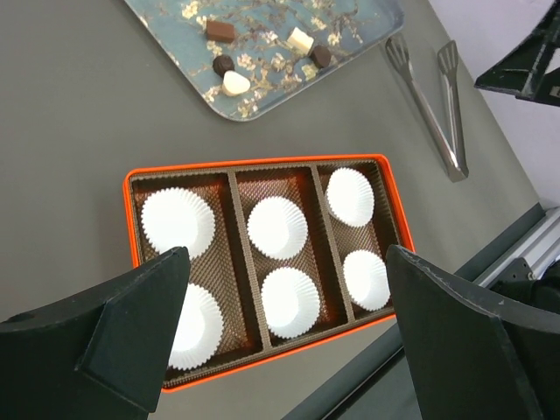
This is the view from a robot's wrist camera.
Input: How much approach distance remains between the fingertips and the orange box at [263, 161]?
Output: 20 cm.
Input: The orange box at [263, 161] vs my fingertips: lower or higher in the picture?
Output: Higher.
